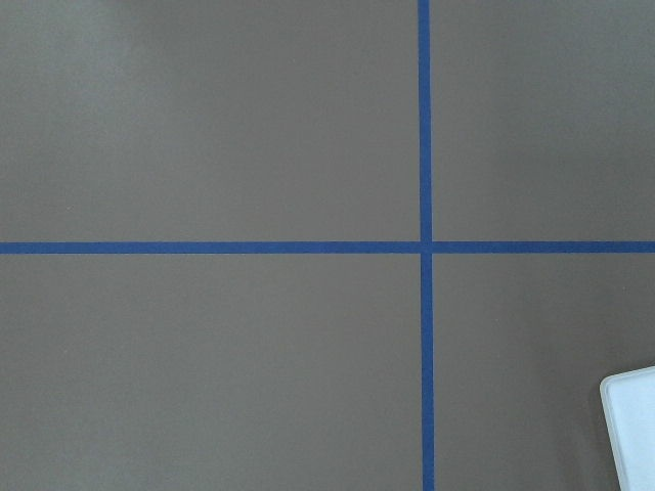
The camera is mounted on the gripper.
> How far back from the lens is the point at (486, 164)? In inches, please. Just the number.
16.1
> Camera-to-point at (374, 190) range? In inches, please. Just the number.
16.1
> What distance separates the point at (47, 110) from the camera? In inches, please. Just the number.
16.4
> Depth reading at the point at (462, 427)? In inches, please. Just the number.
15.8
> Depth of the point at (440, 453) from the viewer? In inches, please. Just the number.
15.8
